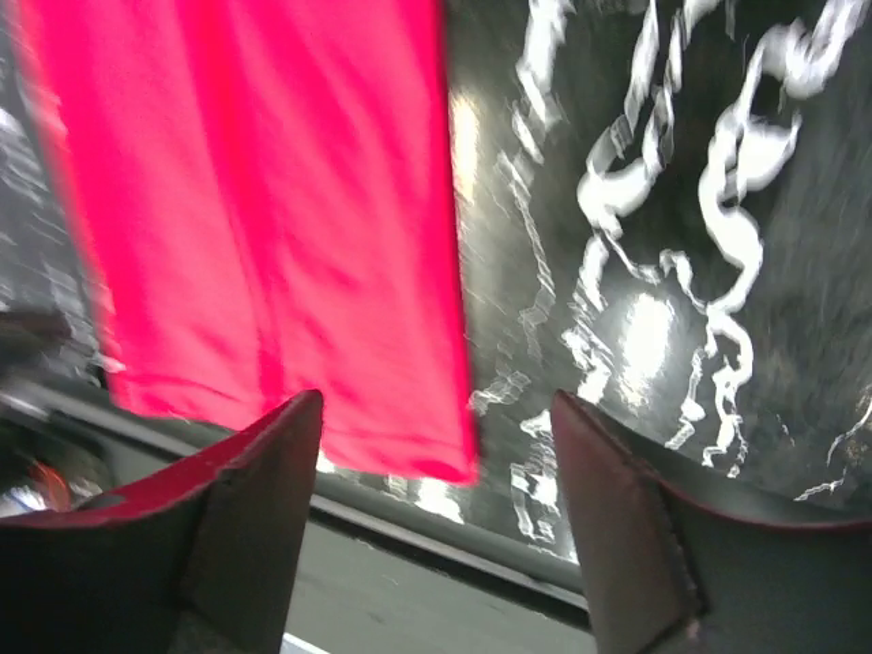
### Tell me how much farther the gripper must advance to line up with the red cloth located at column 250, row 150. Give it in mm. A rough figure will do.
139 millimeters.

### The red cloth is to the right of the end effector, true?
No.

